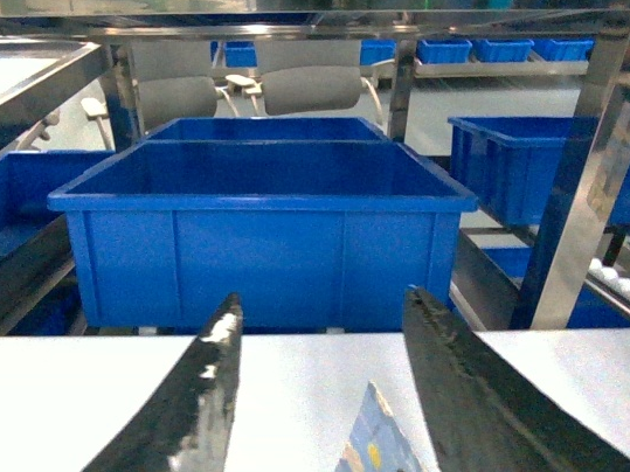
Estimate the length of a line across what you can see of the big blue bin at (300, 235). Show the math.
Physical span ≈ 43.0 cm
Edges: (70, 234), (456, 236)
Apparent span = √((456 - 70)² + (236 - 234)²) = 386 px
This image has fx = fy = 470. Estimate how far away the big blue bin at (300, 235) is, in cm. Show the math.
Distance from the camera = focal length · physical span / apparent span = 470 · 43.0 / 386 = 52.4 cm
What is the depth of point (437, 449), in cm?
8.8
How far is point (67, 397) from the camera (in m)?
0.421
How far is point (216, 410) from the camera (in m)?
0.074
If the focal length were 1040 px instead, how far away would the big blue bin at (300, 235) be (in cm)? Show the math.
Distance from the camera = focal length · physical span / apparent span = 1040 · 43.0 / 386 = 115.9 cm
